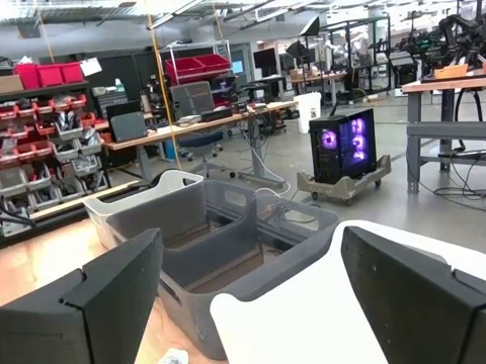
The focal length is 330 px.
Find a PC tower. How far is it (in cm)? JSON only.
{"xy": [342, 132], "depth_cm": 223.7}
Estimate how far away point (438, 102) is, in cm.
241.0
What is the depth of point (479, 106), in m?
2.362
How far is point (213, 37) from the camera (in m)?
4.349
